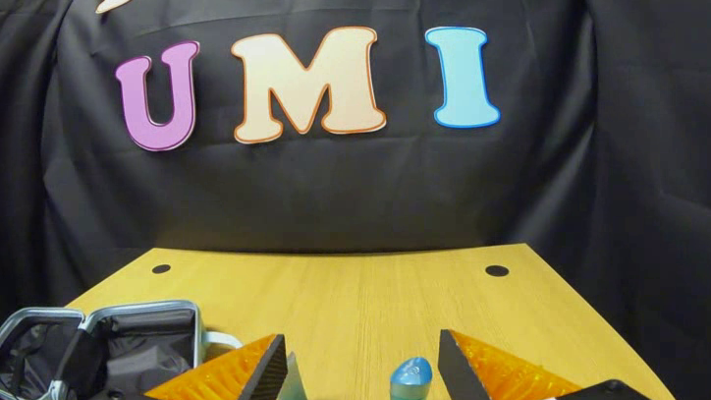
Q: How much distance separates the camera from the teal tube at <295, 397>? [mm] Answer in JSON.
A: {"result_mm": 295}
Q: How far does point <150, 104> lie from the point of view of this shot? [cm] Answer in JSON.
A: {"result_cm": 71.4}
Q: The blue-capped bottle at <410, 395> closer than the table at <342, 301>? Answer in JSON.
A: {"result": true}
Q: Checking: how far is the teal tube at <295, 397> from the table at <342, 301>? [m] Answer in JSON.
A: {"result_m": 0.317}
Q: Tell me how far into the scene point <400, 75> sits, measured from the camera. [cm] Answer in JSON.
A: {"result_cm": 70.7}
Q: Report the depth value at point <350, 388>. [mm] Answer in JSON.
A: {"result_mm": 375}
